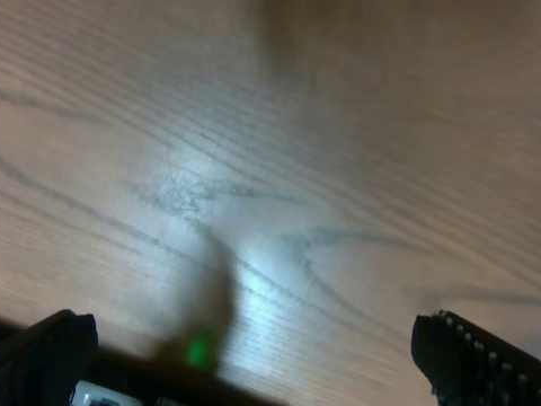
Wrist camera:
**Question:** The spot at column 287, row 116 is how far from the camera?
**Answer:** 24 cm

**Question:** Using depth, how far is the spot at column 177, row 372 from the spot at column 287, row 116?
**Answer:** 24 cm

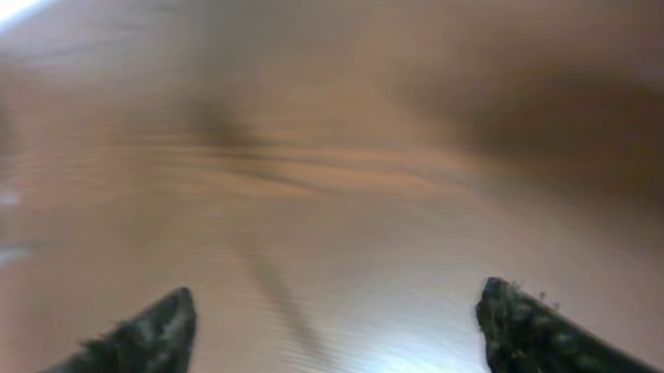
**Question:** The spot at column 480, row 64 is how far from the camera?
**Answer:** 24 cm

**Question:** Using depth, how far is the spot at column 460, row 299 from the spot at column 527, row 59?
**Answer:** 15 cm

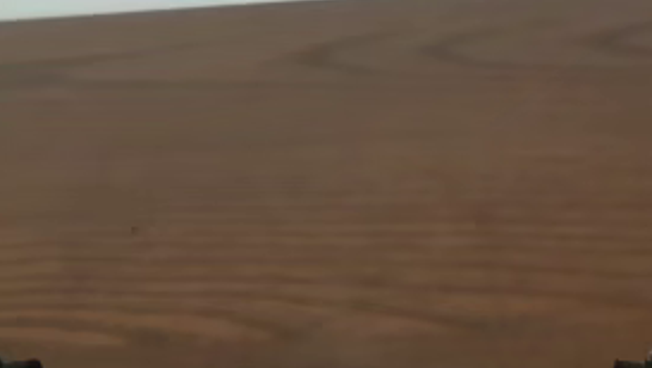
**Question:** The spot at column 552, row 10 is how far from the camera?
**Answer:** 56 cm

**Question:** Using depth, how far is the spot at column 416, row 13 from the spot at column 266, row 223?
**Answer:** 25 cm

